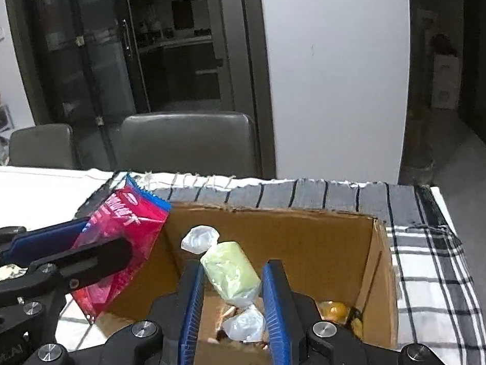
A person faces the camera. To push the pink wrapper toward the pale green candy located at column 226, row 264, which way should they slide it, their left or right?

left

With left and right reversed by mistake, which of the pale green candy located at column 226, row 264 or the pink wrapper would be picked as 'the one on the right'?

the pink wrapper

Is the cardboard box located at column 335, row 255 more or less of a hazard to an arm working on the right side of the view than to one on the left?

more

